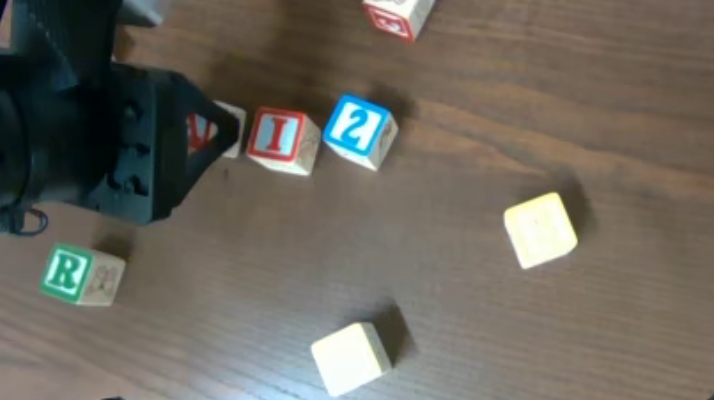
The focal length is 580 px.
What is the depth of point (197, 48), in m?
0.38
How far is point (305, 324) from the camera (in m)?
0.34
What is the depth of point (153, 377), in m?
0.35
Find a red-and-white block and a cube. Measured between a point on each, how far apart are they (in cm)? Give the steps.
Red-and-white block: pixel (286, 133), depth: about 32.6 cm
Cube: pixel (349, 354), depth: about 30.1 cm
Gap across the image: about 12.6 cm
Depth gap = 32.6 - 30.1 = 2.5 cm
Total distance = sqrt(gap across the image^2 + depth gap^2) = sqrt(12.6^2 + 2.5^2) = 12.8 cm
